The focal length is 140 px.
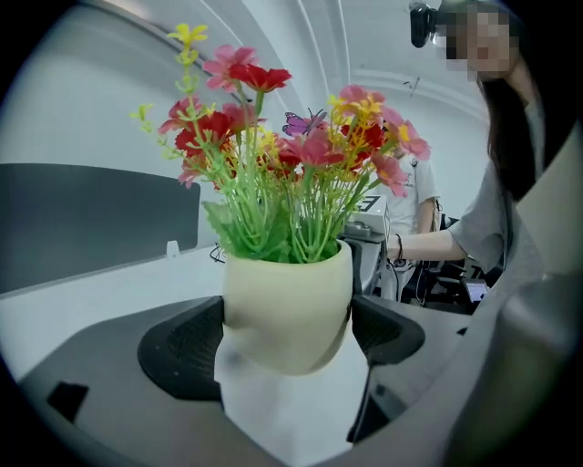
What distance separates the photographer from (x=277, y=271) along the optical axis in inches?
2.87

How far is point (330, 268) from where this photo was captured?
0.261 ft

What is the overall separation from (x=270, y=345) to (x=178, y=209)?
1.628 feet

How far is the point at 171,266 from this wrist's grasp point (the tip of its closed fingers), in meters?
0.418

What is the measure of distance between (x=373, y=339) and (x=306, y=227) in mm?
89

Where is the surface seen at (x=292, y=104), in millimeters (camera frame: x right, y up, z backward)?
(9, 1276, -1083)

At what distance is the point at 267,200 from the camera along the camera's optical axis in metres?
0.087

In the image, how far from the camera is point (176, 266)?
32.6 centimetres

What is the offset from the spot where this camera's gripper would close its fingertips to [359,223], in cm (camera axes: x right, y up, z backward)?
(9.1, 6.5, -8.0)

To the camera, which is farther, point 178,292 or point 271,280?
point 178,292

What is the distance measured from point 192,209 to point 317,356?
54.7 cm

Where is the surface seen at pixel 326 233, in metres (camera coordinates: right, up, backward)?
(0.024, -0.001, -0.094)

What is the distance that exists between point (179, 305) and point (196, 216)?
1.629 ft

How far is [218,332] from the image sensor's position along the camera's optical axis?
82 millimetres

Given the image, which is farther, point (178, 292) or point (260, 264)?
point (178, 292)

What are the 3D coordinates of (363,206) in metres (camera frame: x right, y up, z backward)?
(0.111, 0.040, -0.199)

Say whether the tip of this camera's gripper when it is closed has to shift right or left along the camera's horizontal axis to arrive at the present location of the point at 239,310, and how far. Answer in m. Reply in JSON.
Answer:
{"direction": "left", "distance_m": 0.043}

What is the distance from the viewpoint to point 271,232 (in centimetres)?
8.7

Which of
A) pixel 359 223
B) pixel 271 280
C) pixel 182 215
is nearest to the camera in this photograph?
pixel 271 280

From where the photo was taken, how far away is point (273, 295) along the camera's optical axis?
0.073 meters

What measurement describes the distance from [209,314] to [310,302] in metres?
0.065

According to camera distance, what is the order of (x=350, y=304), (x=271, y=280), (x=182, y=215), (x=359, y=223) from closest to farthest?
(x=271, y=280), (x=350, y=304), (x=359, y=223), (x=182, y=215)

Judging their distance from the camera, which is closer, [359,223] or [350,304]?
[350,304]

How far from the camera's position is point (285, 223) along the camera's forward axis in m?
0.088

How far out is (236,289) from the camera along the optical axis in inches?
3.25

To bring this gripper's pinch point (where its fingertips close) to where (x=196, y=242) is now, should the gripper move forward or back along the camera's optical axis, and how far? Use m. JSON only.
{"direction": "forward", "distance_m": 0.361}

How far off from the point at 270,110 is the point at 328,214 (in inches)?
50.56
